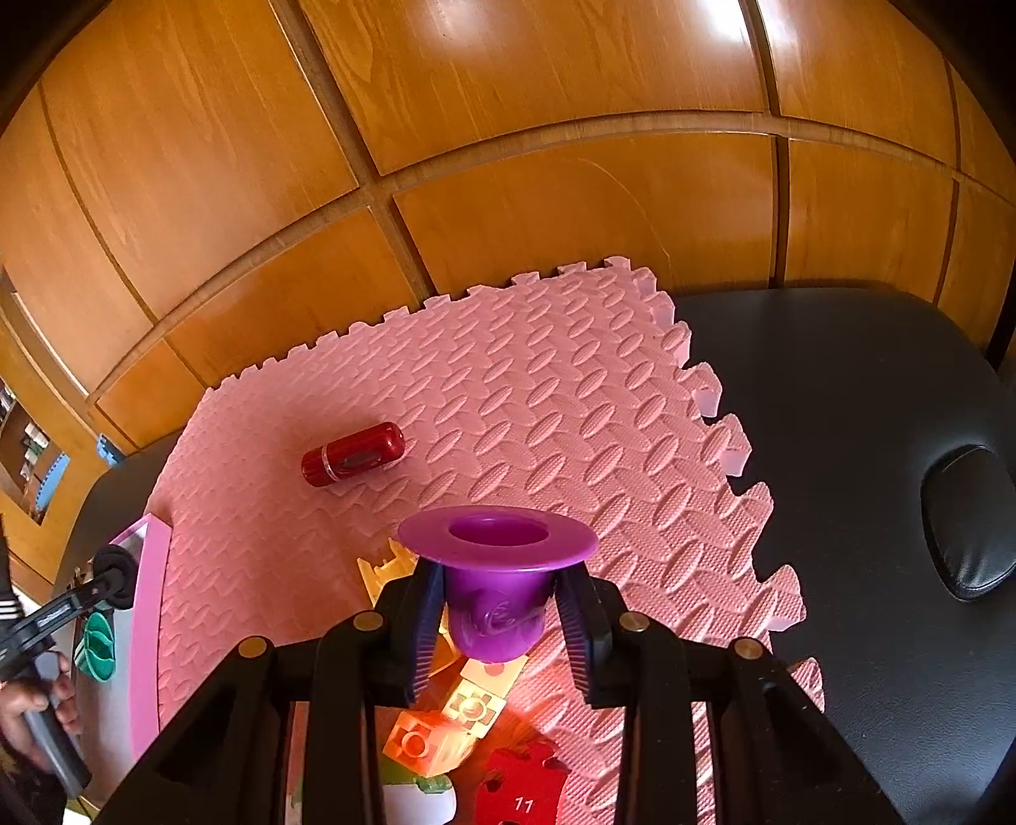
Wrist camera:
Measured side to side, is the red can located at x=347, y=456 larger than 13 mm? Format: JSON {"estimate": true}
What's the distance from my viewpoint to the purple flanged cup located at x=499, y=556 in mm? Format: JSON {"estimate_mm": 89}
Camera-to-red can located at x=347, y=456 range in mm? Format: JSON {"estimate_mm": 232}
